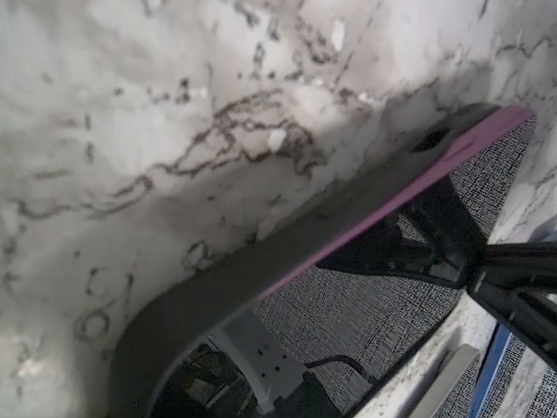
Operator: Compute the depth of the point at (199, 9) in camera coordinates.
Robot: 6.9 centimeters.
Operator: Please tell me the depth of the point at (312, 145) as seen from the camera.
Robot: 10.0 centimeters.
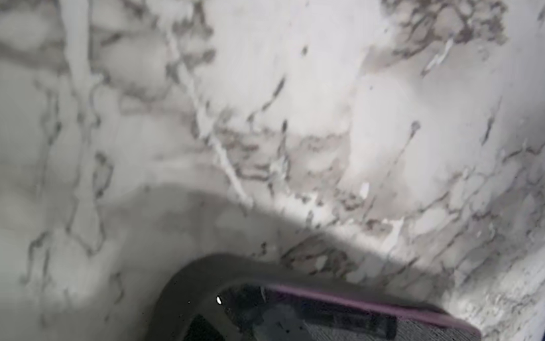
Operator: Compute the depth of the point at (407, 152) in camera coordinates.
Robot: 15.0 centimeters.
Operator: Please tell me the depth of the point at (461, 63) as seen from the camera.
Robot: 15.9 centimeters.
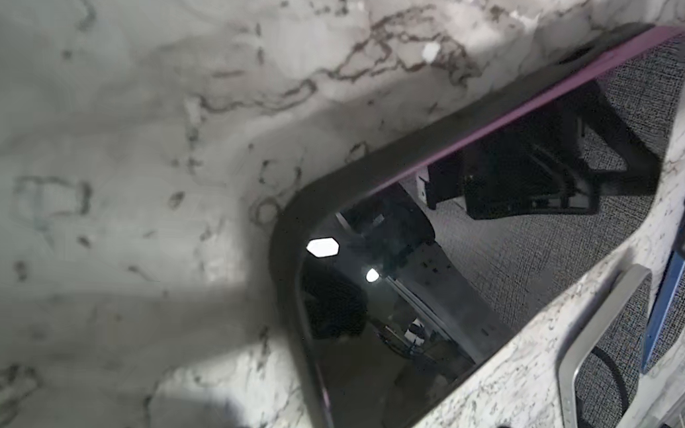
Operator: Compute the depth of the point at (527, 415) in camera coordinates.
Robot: 20.5 centimeters.
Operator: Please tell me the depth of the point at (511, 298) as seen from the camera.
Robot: 12.8 centimeters.
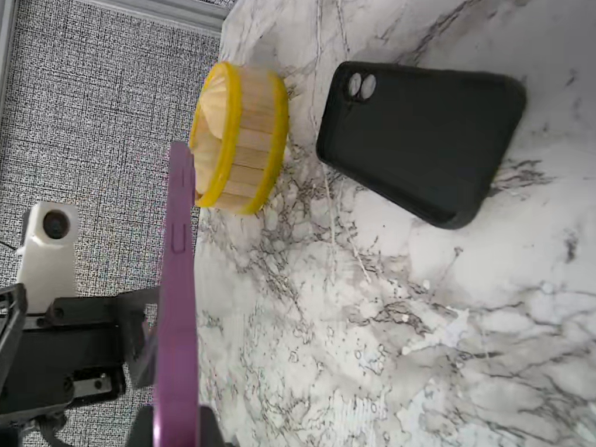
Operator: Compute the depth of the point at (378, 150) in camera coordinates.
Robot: 29.4 centimeters.
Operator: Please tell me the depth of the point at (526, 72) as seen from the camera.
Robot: 21.6 centimeters.
